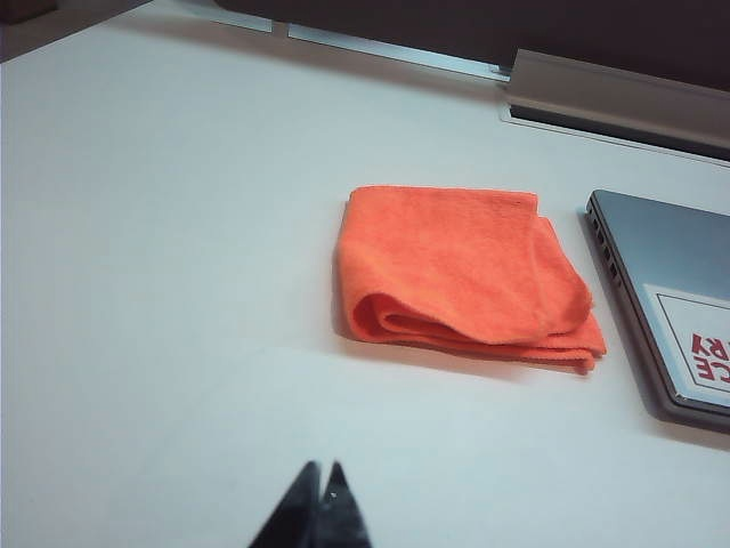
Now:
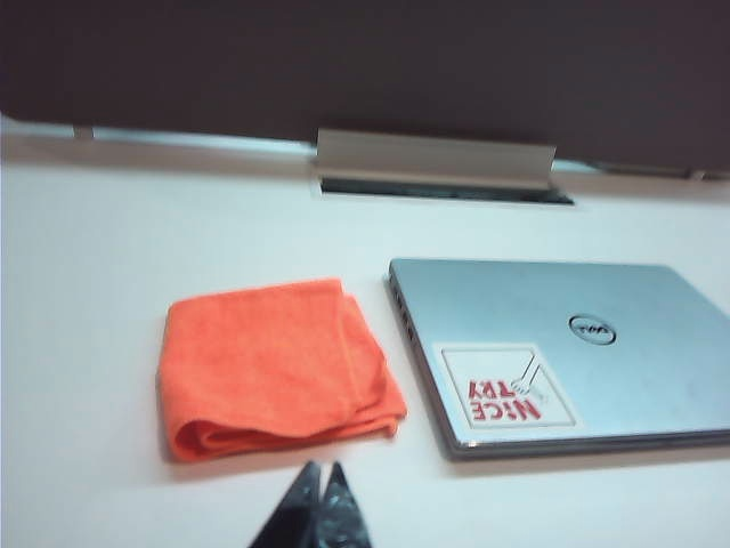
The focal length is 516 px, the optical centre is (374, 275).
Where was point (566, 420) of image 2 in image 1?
out of view
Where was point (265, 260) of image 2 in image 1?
[447, 170]
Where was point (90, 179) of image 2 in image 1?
[283, 70]
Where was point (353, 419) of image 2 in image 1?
[543, 341]
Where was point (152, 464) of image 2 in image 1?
[325, 332]
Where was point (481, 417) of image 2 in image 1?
[709, 376]
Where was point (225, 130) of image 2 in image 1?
[416, 41]
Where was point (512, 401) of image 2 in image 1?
out of view
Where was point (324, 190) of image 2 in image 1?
[513, 115]
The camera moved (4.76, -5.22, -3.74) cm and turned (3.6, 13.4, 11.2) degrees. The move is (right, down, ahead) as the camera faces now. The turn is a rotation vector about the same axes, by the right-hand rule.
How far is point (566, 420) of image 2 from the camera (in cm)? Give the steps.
In image 1: out of view, so can't triangulate
Depth ≈ 36.0 cm
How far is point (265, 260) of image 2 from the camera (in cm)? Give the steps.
In image 1: (447, 170)
Lens distortion: small
With the camera's turn undone = (447, 170) rotated by (-3.6, -13.4, -11.2) degrees = (308, 203)
Disparity in y = 203 - 260 = -57 px
Pixels from centre = 203 - 275 = -72 px
Depth = (focal length * move down - pixels from centre * move ahead) / disparity = (516 * (-5.22) - (-72) * (-3.74)) / (-57) = (-2693.52 - 269.28) / (-57) = -2962.8 / (-57) = 52.0 cm
